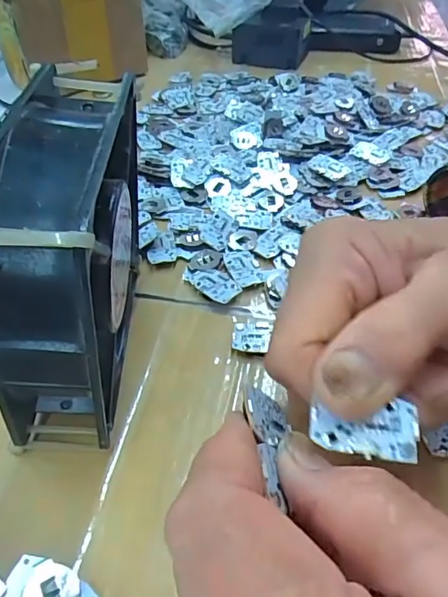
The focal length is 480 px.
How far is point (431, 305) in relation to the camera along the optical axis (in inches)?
5.59

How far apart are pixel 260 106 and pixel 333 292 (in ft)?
0.949

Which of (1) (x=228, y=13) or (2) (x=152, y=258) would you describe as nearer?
(2) (x=152, y=258)

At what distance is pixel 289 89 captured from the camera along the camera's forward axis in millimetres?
429

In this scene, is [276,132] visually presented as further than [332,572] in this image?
Yes

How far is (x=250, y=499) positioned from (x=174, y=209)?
0.244 m

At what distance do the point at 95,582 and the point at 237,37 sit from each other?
514mm

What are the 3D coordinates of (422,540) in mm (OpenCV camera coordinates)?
(43, 52, 108)

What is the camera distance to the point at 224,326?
0.839ft

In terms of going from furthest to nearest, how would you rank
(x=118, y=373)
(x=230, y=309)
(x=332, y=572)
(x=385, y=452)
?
1. (x=230, y=309)
2. (x=118, y=373)
3. (x=385, y=452)
4. (x=332, y=572)

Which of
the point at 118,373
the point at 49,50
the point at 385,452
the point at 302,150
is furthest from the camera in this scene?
the point at 49,50

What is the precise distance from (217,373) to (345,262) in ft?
0.327

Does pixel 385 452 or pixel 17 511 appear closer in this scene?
pixel 385 452

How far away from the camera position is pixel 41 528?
0.615 ft

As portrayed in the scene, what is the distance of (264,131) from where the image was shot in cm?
37.2

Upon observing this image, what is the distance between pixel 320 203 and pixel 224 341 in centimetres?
13.3

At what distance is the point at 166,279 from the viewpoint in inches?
11.04

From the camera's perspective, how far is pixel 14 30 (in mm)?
402

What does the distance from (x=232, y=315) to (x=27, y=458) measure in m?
0.120

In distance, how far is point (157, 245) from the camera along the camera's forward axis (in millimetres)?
293

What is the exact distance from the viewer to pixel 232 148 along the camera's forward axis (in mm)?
364

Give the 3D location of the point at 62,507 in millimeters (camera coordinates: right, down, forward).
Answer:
(-64, 82, 192)

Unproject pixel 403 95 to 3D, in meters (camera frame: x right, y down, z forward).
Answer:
(0.169, -0.192, 0.443)
